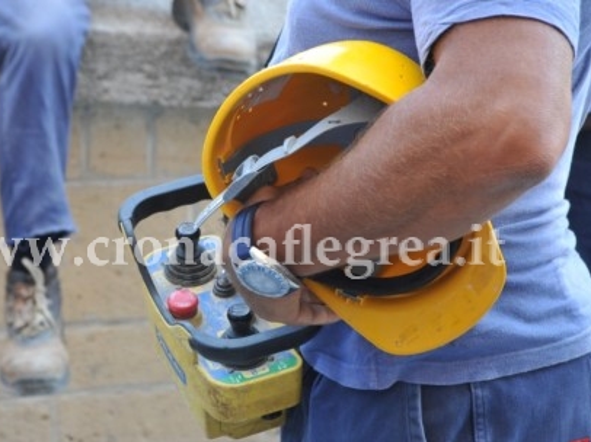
(1) From the camera, how far is the boot sole at pixel (x=37, y=386)? Write numbers in words.
Solution: two hundred forty-six centimetres
(2) What's the range from the camera to the work boot at pixel (x=34, y=332)? Write numbers in words.
Solution: two hundred forty-five centimetres
